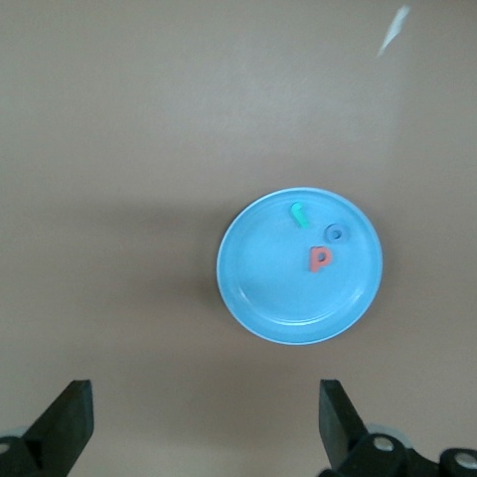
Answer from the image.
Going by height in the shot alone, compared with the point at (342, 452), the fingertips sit higher.
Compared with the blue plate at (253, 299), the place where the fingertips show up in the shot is lower.
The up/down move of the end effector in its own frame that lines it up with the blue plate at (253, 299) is 3.9cm down.
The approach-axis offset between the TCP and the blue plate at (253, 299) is 32.6cm.
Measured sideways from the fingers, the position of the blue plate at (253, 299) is 3.8cm to the right.
